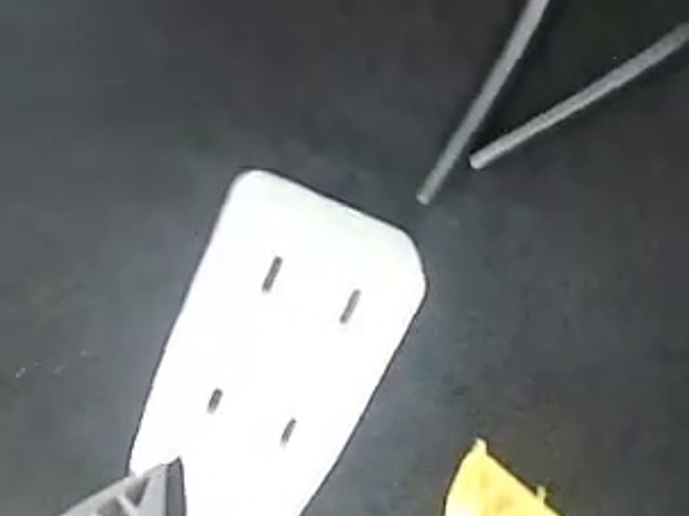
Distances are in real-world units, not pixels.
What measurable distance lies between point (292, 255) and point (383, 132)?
23 millimetres

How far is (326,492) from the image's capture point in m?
0.179

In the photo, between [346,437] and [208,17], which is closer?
[208,17]

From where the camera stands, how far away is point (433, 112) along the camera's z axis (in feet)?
0.525

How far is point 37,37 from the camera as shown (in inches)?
6.05

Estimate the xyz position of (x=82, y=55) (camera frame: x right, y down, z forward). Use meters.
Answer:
(-0.039, -0.030, 0.155)

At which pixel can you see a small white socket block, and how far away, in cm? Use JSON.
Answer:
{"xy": [287, 362], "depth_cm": 16.3}

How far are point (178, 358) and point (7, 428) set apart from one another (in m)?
0.035

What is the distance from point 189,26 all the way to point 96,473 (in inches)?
3.09

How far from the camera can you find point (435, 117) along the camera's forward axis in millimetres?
160

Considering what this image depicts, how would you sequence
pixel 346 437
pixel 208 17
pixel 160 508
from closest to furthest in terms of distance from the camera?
pixel 160 508 < pixel 208 17 < pixel 346 437

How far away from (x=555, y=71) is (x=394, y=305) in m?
0.041

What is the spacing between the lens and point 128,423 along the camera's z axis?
0.174 meters

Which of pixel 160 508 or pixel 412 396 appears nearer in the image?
pixel 160 508

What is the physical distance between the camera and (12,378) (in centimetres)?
17.1

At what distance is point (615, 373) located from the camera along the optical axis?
6.87 inches

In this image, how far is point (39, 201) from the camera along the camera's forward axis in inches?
6.36

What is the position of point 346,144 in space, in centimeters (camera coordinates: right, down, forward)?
(0.0, -1.7, 16.1)
